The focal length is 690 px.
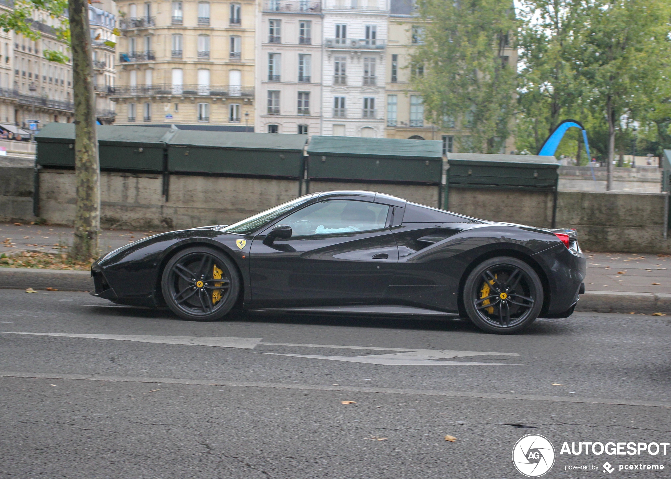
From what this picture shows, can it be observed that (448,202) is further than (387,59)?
No

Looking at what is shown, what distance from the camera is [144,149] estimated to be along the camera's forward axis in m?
12.7

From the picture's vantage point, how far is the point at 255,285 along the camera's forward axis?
6.18 m

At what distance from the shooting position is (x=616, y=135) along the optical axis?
63375mm

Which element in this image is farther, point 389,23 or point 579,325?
point 389,23

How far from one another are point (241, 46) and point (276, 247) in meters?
61.7

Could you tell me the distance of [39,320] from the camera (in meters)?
6.14

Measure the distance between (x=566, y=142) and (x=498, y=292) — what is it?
58.8 m

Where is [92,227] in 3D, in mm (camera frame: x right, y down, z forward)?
(-3259, -159, 9227)

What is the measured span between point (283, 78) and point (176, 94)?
1020 centimetres

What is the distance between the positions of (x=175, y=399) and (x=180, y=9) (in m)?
65.7

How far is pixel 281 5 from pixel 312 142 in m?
55.9

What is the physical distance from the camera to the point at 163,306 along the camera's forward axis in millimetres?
6430

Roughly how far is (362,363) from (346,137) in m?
8.67

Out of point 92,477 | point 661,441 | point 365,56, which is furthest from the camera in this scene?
point 365,56

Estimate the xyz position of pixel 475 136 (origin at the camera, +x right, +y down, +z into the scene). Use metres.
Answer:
(9.99, -7.34, 49.22)

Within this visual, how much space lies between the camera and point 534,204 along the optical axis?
12484 mm

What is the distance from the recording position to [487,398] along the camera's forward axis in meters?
4.19

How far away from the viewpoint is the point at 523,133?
53156 millimetres

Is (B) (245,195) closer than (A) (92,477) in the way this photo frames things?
No

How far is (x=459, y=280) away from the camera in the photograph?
6.16m

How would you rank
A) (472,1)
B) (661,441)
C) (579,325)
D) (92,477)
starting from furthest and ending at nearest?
1. (472,1)
2. (579,325)
3. (661,441)
4. (92,477)

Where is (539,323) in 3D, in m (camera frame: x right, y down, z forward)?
(2.07, 0.86, 6.98)
